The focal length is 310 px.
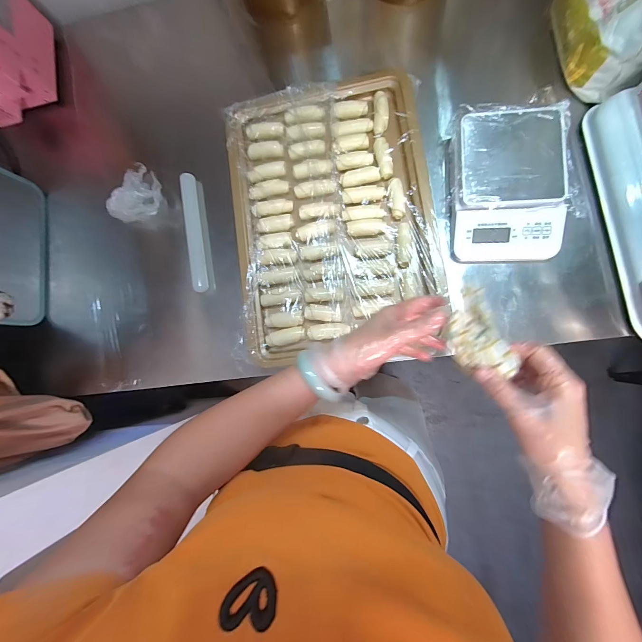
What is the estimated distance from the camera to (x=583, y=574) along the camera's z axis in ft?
0.86

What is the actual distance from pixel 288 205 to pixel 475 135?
0.32 m

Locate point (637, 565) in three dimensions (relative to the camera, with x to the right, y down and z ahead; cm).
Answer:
(108.2, 83.8, 107.3)

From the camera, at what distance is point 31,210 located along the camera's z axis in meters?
0.61

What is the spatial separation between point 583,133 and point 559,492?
0.57 metres

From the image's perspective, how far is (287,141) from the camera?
0.57 m

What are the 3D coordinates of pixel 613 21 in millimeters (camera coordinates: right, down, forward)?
(413, -422, 442)

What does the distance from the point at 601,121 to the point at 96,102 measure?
0.98m

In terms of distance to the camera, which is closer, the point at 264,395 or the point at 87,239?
the point at 264,395

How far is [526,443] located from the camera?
278 millimetres

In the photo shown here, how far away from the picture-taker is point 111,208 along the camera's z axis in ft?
1.88

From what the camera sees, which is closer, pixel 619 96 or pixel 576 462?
pixel 576 462

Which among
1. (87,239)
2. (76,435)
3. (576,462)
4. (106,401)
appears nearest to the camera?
(576,462)

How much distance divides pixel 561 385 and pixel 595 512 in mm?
103

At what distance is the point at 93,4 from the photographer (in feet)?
2.58

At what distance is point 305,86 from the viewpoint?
55.8 centimetres

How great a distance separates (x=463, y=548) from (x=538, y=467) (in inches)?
51.33

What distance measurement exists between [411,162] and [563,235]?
0.869 ft

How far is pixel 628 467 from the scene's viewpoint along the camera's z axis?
105.0 cm

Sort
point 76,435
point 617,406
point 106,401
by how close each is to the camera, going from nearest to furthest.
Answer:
point 76,435
point 106,401
point 617,406

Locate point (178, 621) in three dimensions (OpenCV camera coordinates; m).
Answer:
(-0.065, 0.136, 0.142)

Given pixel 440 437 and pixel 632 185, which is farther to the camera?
pixel 440 437

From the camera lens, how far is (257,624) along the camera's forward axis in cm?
14.6
